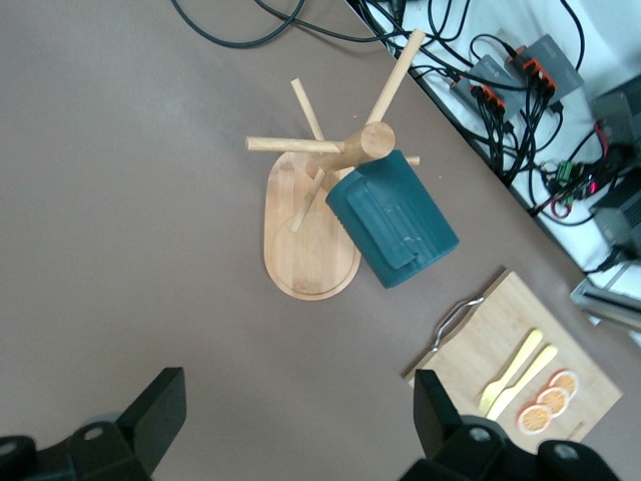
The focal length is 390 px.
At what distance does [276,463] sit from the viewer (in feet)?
1.940

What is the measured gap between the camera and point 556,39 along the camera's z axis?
0.592 m

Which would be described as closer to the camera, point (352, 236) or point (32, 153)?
point (352, 236)

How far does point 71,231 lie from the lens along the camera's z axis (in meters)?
0.498

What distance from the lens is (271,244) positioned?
21.24 inches

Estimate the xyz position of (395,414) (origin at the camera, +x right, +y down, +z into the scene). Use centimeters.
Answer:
(11.4, 27.0, 61.8)

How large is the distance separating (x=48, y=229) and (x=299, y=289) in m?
0.335

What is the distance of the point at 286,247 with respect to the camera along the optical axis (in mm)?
543

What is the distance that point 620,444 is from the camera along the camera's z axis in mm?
711

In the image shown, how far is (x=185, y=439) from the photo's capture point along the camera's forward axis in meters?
0.561

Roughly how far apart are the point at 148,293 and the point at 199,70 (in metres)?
0.303

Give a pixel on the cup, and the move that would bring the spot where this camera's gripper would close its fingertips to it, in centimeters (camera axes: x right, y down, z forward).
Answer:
(393,232), offset (6.4, -7.2, 13.7)

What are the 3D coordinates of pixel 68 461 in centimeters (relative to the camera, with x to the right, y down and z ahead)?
(-6.4, 5.4, 9.6)

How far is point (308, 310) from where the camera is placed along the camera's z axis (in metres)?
0.570

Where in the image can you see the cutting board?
[521, 372]

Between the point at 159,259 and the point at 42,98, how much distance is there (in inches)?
9.44

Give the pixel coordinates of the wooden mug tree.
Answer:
[315,215]

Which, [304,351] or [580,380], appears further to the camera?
[580,380]

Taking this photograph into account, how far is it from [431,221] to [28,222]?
493mm

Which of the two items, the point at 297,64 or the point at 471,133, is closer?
the point at 297,64
